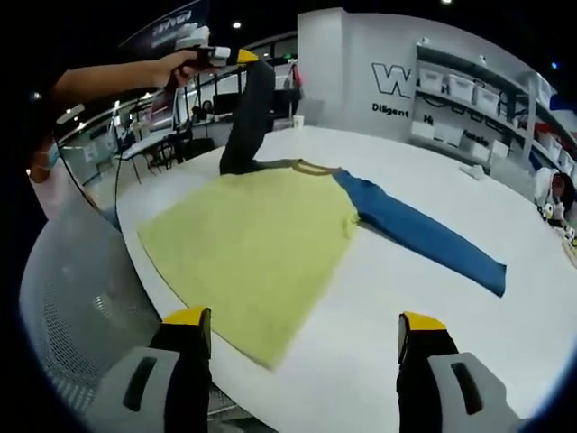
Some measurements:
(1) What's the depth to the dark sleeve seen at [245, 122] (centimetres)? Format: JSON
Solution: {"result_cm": 37}
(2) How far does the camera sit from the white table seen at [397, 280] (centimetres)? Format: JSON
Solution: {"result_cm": 21}
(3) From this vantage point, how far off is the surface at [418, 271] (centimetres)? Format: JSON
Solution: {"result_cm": 21}
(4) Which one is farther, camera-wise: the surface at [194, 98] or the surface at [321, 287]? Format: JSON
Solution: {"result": "surface at [194, 98]"}
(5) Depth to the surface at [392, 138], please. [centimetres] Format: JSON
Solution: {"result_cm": 222}
